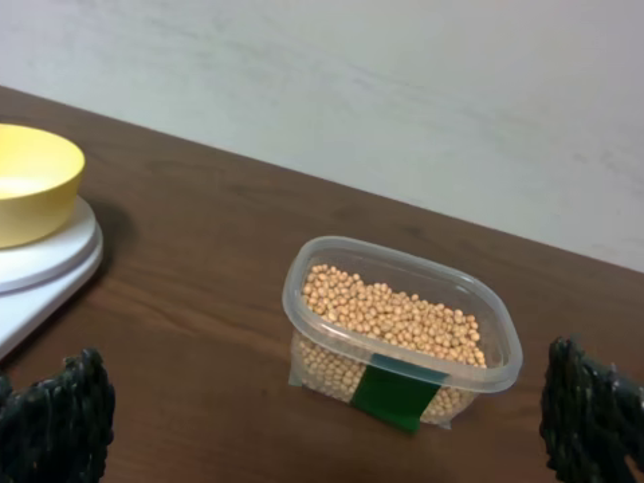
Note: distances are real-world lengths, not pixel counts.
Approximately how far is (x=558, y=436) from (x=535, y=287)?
47.8cm

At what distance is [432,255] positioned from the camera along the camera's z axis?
0.514 meters

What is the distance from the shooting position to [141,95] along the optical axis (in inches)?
22.98

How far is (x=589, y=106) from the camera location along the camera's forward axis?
0.546 meters

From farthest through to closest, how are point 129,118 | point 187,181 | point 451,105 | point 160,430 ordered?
point 129,118 → point 451,105 → point 187,181 → point 160,430

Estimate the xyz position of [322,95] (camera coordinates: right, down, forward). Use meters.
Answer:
(0.001, -0.189, 0.565)

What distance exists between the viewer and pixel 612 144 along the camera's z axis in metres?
0.566

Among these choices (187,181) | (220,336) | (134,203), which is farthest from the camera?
(187,181)

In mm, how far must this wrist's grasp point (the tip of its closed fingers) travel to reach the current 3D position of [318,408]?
208

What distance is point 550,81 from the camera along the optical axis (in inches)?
21.03

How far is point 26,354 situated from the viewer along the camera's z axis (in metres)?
0.270

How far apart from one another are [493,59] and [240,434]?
0.502 metres

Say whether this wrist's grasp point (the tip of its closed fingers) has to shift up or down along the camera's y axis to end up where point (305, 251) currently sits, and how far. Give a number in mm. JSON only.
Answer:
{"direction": "up", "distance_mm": 27}

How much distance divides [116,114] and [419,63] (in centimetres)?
41.4

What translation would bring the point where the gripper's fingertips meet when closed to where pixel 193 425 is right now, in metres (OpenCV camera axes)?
(-0.075, 0.075, 0.162)

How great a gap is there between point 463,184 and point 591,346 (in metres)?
0.265

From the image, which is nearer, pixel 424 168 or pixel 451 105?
pixel 451 105

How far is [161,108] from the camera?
59.0 cm

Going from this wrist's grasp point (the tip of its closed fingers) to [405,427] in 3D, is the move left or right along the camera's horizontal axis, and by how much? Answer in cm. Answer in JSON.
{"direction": "right", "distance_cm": 5.7}

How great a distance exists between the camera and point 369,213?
1.810 feet

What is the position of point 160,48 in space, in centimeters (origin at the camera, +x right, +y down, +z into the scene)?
(-20.7, -24.7, 55.2)

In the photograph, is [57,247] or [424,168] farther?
[424,168]

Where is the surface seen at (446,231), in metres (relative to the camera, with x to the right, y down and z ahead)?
(0.165, -0.013, 0.580)

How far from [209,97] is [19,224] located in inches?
14.14

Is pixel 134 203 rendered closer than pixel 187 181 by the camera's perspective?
Yes

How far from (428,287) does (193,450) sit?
204 mm

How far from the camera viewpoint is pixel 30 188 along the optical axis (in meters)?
0.331
